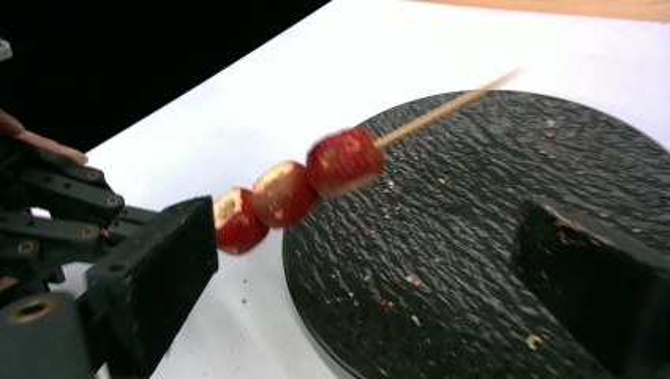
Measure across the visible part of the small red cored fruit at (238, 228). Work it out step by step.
Actual size: about 2.7 cm
Opposite edges: (222, 194), (249, 250)
Apparent size = sqrt((249 - 222)^2 + (250 - 194)^2) = 62 px
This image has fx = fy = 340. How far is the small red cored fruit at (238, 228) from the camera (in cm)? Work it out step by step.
Depth = focal length * actual size / apparent size = 340 * 2.7 / 62 = 14.8 cm
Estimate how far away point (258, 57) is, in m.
0.462
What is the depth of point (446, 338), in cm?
15.4
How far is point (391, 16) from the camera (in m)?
0.426
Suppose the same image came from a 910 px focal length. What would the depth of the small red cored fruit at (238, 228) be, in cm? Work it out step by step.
Depth = focal length * actual size / apparent size = 910 * 2.7 / 62 = 39.6 cm
